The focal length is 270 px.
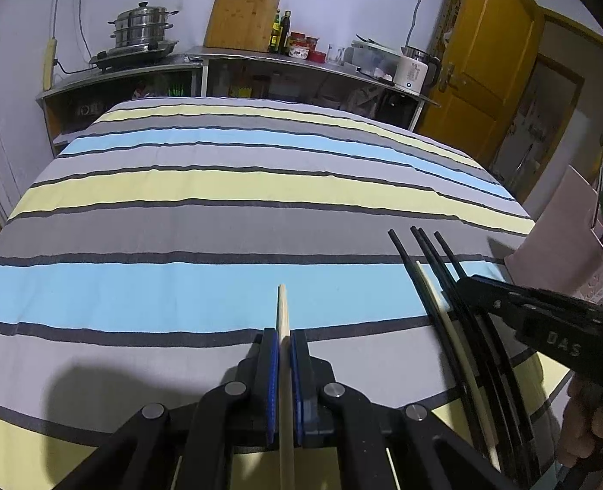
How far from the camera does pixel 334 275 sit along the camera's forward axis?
162mm

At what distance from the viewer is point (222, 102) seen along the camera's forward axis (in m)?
0.368

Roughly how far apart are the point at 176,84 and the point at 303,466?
116.5 centimetres

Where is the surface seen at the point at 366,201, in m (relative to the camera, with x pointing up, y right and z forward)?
(0.039, 0.058, 0.230)

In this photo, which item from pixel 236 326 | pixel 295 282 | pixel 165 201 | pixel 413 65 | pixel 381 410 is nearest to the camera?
pixel 381 410

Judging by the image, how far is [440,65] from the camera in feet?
3.099

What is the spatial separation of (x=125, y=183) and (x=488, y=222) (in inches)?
15.94

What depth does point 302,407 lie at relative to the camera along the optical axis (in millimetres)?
71

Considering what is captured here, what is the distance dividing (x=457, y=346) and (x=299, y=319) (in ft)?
0.349

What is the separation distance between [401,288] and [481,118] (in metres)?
1.826

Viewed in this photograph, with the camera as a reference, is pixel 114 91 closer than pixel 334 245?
No

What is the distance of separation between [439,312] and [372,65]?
4.643 ft

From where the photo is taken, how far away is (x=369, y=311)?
148mm

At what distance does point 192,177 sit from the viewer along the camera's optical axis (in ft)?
0.660

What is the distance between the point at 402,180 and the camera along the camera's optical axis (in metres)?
0.283

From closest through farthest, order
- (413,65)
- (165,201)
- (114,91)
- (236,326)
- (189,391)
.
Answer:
(189,391) < (236,326) < (165,201) < (114,91) < (413,65)

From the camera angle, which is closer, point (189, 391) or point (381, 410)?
point (381, 410)

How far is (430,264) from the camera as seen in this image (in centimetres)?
19.2

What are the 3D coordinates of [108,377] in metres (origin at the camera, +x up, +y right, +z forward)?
(-0.059, -0.088, 0.087)

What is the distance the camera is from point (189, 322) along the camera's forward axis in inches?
4.67

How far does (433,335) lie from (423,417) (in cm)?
9.9

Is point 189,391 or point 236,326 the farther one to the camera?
point 236,326

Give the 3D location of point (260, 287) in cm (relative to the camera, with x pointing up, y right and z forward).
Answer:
(-2.3, -2.3, 14.4)
